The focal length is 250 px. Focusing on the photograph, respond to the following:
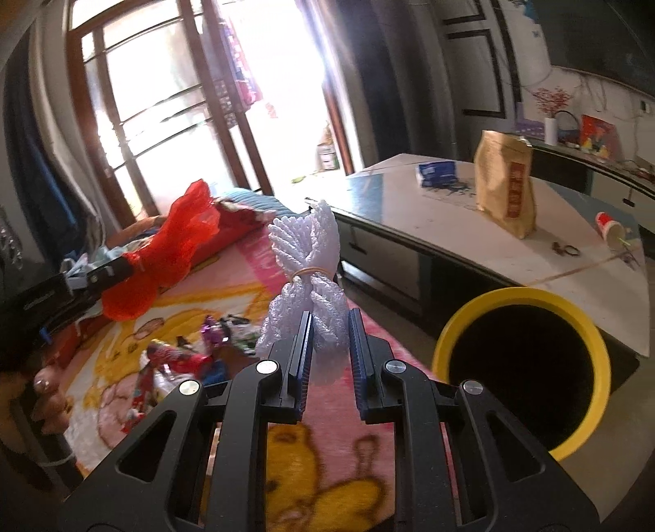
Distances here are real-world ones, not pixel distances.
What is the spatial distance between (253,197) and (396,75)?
152.0cm

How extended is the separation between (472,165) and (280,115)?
190.6 cm

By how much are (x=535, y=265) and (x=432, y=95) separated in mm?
1809

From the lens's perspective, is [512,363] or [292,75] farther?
[292,75]

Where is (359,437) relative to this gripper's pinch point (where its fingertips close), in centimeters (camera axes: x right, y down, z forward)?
(2.6, 11.7, 5.0)

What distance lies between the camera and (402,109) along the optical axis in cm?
169.1

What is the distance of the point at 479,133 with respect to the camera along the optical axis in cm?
172.5

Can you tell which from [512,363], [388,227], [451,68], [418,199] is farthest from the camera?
[451,68]

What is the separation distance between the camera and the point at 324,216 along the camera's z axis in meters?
0.18

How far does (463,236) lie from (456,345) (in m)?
0.39

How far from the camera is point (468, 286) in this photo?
21.16 inches

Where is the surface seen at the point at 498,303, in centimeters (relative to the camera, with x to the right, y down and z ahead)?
(25.6, 6.5, 31.2)

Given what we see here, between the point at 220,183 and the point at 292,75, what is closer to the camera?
the point at 220,183

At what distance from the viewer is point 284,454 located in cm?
17.7

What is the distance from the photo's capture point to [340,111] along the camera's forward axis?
1674 millimetres

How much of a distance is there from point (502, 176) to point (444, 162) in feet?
1.39

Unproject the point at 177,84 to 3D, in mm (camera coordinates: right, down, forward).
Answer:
(-960, -1130, 1103)

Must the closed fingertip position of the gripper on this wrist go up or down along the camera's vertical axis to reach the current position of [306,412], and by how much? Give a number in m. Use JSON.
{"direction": "down", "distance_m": 0.110}

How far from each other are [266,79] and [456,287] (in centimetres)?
231.7

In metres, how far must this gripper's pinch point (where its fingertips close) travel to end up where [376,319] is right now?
0.90

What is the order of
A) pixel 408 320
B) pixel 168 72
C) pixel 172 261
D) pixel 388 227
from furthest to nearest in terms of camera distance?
1. pixel 168 72
2. pixel 408 320
3. pixel 388 227
4. pixel 172 261

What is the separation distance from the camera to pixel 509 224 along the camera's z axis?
52.7cm

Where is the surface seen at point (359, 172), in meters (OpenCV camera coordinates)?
(0.160, -0.439, 1.199)

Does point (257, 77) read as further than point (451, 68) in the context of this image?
Yes

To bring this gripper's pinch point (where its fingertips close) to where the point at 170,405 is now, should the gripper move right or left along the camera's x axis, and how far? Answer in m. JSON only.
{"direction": "left", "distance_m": 0.046}

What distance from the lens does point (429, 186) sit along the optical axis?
34.31 inches

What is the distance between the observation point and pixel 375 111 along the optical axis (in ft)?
5.16
